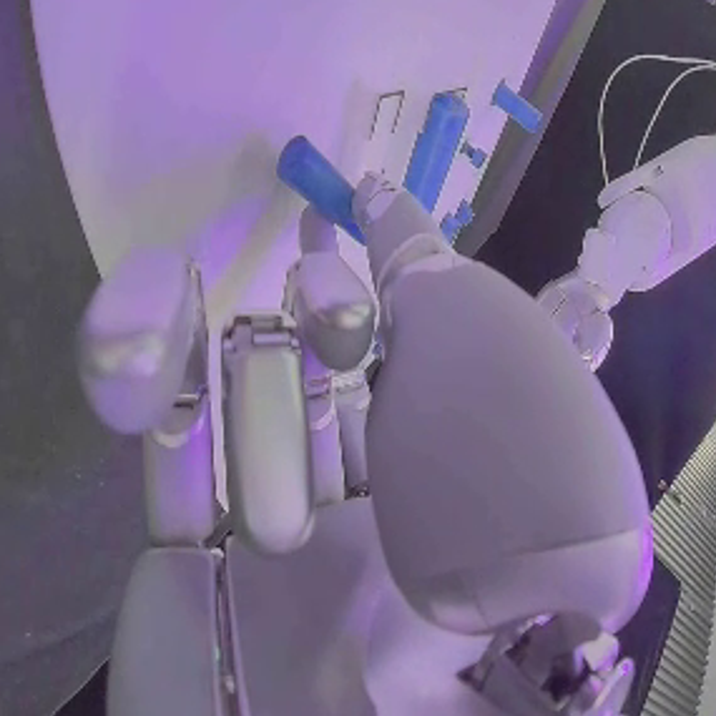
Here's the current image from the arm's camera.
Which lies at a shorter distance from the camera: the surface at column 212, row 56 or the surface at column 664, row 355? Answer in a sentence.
Of the surface at column 212, row 56 and the surface at column 664, row 355, the shallower in depth is the surface at column 212, row 56.

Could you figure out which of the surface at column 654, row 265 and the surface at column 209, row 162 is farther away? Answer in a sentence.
Between the surface at column 654, row 265 and the surface at column 209, row 162, the object deeper in the scene is the surface at column 654, row 265.

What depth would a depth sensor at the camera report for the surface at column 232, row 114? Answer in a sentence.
The surface at column 232, row 114 sits 9.2 cm from the camera.

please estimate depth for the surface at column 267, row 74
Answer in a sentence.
Along the camera's viewing axis, the surface at column 267, row 74 is 9.1 cm out.

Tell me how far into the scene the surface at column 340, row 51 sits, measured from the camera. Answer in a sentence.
The surface at column 340, row 51 sits 10.5 cm from the camera.

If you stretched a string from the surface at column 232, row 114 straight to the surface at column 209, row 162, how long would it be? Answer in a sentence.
The real-world distance between the surface at column 232, row 114 and the surface at column 209, row 162 is approximately 1.4 cm.

